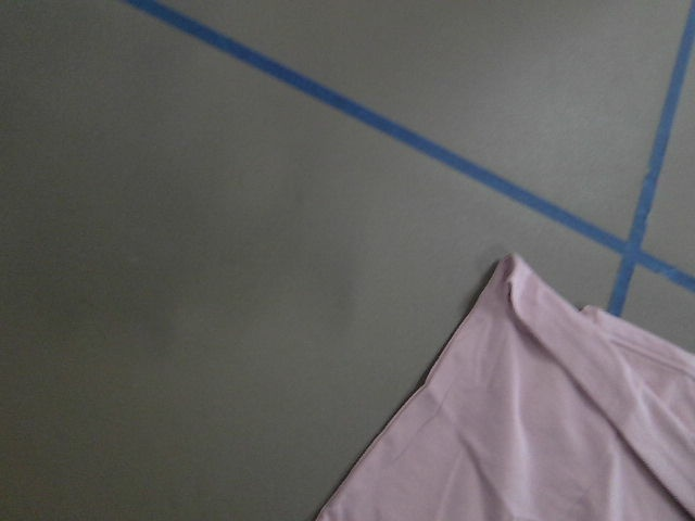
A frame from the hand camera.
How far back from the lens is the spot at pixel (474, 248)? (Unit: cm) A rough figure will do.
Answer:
29 centimeters
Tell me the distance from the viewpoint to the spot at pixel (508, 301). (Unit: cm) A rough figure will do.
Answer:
29 centimeters
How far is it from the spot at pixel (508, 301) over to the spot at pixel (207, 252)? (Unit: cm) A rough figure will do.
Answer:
17 centimeters
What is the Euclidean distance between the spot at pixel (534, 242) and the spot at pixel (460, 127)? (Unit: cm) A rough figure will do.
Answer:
8 centimeters
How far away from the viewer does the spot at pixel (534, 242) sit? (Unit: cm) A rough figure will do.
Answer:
30 centimeters
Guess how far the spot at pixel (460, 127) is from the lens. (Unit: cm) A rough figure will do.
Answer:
31 centimeters
